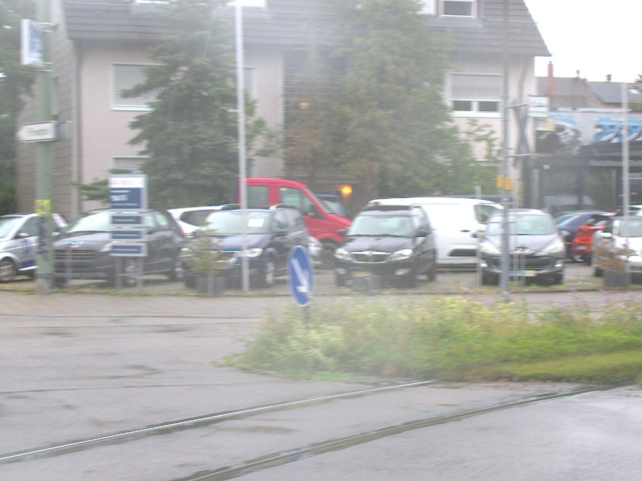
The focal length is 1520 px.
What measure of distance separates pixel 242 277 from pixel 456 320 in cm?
1400

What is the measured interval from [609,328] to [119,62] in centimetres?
3200

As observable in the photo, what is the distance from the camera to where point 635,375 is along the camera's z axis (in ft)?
44.3

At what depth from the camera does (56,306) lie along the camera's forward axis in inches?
990

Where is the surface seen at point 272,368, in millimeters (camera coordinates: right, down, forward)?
(-463, 1219, 14552)

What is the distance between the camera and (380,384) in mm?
13351

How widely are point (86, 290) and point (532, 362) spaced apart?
15067mm

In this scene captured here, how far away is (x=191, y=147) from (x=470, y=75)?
12.6 meters

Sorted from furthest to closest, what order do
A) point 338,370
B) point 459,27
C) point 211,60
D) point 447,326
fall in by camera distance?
point 459,27
point 211,60
point 447,326
point 338,370

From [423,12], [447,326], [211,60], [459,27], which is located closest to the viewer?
[447,326]

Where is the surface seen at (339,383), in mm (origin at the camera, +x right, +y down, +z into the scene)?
(156, 1240, 13251)

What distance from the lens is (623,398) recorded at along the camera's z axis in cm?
1225

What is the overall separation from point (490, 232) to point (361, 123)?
19.7 metres

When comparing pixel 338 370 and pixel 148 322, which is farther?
pixel 148 322

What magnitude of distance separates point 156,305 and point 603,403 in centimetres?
1412

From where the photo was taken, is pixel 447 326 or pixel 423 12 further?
pixel 423 12

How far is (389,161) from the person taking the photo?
46.0m

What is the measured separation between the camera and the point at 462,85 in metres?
50.7

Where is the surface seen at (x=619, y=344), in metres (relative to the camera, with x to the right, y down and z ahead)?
(3.16, 1.09, 16.13)

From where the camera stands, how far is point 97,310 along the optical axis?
80.1 ft

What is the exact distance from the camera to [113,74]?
154ft

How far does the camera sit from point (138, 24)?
46947 mm

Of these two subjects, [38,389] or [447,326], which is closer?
[38,389]
